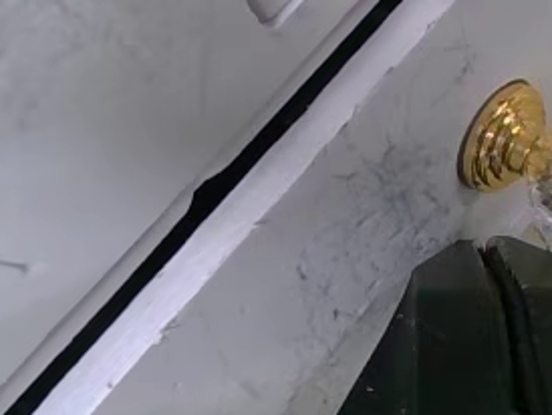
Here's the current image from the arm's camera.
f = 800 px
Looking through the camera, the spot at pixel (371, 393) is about 69 millimeters away.
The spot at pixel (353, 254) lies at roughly 87 millimeters from the camera.
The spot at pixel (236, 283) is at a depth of 78 millimeters.
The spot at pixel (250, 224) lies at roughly 75 millimeters from the camera.
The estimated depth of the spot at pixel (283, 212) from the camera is 77 millimeters.
